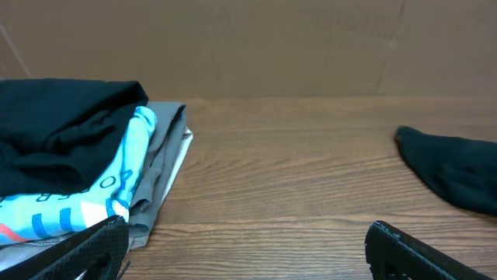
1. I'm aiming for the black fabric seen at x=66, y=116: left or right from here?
Left
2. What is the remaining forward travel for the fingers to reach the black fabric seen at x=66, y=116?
Around 183 millimeters
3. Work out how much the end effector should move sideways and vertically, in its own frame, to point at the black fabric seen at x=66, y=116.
198 millimeters left / 23 millimeters down
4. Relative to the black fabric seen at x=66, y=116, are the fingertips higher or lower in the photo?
Lower
